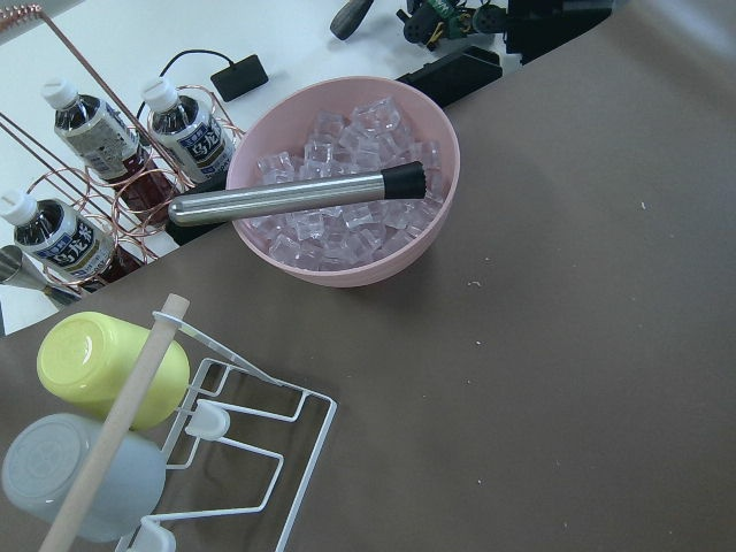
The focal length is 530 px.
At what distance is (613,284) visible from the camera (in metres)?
0.453

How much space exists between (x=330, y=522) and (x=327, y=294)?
0.639 ft

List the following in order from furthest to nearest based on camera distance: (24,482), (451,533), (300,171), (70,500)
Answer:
(300,171), (451,533), (24,482), (70,500)

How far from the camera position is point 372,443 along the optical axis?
437 mm

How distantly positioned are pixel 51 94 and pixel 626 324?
0.591 m

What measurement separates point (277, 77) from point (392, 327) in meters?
0.519

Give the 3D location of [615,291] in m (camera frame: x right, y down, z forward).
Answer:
(0.208, 0.010, 0.450)

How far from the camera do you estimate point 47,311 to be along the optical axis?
617 millimetres

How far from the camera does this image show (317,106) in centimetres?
51.1

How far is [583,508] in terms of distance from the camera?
0.388 m

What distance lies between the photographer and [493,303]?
1.530 feet

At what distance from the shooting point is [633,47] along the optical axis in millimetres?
552

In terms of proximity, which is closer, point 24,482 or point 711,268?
point 24,482

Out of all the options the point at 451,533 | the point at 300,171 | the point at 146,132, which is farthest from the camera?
the point at 146,132

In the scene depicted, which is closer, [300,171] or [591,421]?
[591,421]

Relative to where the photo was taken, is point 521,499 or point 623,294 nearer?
point 521,499

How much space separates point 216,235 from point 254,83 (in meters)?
0.372

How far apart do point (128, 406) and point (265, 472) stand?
0.193 metres

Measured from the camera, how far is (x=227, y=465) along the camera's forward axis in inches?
17.84

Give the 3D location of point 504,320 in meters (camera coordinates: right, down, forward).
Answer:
(0.116, 0.035, 0.458)

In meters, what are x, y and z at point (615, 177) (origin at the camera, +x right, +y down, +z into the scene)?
(0.229, -0.094, 0.494)

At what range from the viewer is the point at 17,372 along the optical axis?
53.3cm

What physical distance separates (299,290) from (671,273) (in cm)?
32.5
